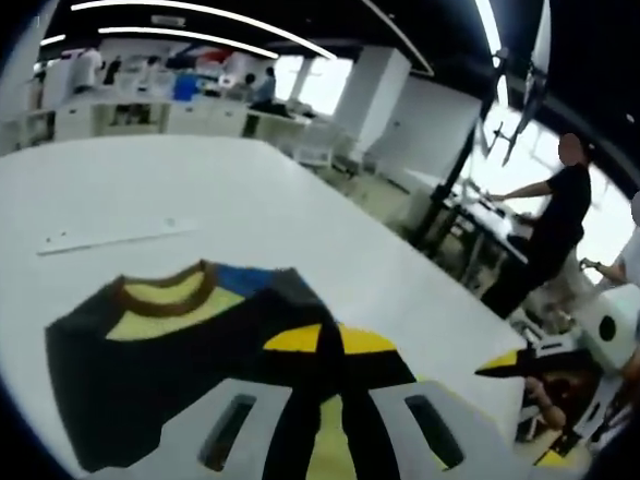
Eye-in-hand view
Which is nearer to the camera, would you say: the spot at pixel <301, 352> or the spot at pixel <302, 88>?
It's the spot at pixel <301, 352>.
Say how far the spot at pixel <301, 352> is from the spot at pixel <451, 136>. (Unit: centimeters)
It comes to 450 centimeters.
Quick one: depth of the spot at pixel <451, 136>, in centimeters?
About 340 centimeters.
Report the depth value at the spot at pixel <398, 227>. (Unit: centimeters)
That's 237 centimeters.
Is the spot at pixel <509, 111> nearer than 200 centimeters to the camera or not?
nope
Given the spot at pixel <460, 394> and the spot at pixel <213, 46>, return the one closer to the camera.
The spot at pixel <460, 394>, by the look of it.
